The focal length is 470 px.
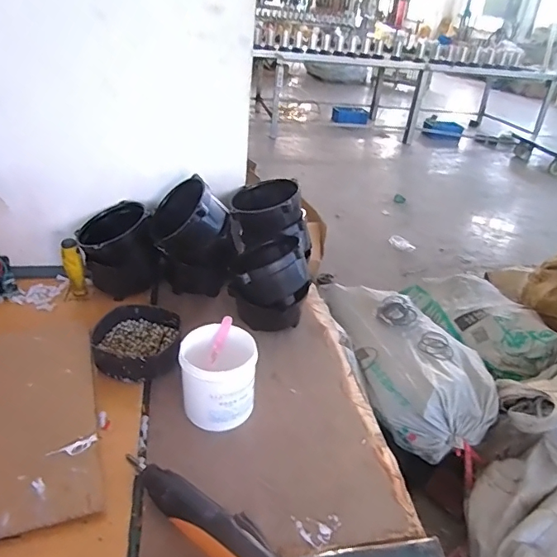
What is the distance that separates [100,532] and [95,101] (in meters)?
0.682

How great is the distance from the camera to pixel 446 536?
137.2 centimetres

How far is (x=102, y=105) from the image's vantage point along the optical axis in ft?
2.716

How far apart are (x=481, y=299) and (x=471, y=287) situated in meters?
0.143

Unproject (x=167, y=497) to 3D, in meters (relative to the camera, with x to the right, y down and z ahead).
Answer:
(-0.116, 0.230, 0.489)

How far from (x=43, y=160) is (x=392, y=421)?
110.0 centimetres

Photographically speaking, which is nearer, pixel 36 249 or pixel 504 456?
pixel 36 249

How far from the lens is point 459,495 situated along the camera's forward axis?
55.05 inches

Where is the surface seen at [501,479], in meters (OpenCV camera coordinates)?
(0.624, 0.563, 1.306)

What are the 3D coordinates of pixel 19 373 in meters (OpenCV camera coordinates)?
(-0.356, 0.130, 0.641)

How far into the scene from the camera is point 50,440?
55.2 centimetres

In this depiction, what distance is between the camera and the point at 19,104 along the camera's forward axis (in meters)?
0.780

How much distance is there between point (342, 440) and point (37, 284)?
0.594 m

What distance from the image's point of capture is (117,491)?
20.21 inches

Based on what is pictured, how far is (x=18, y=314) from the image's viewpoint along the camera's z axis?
772 millimetres

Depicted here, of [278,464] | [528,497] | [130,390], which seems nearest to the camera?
[278,464]

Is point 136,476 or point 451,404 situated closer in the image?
point 136,476

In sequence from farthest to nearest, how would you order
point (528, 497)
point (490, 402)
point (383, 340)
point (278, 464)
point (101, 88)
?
point (383, 340) → point (490, 402) → point (528, 497) → point (101, 88) → point (278, 464)

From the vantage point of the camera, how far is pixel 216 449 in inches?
23.07

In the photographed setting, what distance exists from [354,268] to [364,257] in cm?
15.1

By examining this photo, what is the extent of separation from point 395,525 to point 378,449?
0.099m

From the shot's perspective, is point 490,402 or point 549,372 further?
point 549,372

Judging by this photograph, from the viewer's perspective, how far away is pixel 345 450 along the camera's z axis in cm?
59.4
